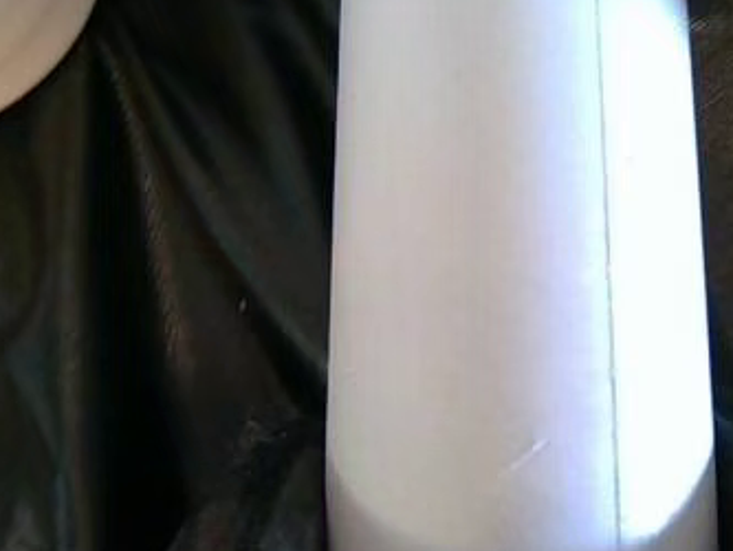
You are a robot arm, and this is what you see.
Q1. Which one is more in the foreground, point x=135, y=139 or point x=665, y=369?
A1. point x=665, y=369

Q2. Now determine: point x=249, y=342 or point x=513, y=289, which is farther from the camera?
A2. point x=249, y=342

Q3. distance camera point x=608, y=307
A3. 2.8 in

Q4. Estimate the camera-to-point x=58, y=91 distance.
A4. 4.6 in

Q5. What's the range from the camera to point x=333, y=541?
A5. 2.9 in

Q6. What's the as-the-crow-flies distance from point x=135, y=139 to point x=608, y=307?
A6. 2.7 in

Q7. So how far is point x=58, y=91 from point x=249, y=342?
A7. 1.6 in

